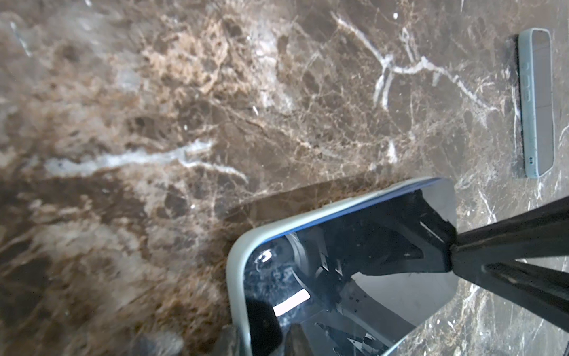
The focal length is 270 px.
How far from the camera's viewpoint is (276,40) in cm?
11.5

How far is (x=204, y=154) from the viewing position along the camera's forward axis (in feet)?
0.308

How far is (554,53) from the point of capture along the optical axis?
0.418 m

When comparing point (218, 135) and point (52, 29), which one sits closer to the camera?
point (52, 29)

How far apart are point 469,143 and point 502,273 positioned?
111mm

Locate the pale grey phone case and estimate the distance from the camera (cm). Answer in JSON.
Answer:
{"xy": [237, 264], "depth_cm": 8.9}

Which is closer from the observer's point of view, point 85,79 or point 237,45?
point 85,79

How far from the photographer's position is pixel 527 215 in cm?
15.7

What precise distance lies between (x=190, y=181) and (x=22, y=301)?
5.2 cm

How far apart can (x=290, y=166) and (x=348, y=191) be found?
0.130 ft

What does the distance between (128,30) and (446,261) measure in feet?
0.632

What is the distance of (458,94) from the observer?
0.734 feet

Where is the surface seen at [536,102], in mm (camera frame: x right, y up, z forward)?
(264, 74, 315)

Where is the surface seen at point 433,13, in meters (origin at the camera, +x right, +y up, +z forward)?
(0.102, 0.106, 0.201)

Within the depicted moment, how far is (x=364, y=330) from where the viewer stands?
0.127 metres

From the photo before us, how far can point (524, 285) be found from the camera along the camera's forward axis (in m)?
0.154

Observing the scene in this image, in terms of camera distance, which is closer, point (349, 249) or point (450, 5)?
point (349, 249)

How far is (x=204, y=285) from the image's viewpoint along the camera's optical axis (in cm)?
9.2

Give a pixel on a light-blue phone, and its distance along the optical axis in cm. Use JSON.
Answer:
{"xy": [538, 104], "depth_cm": 32.3}
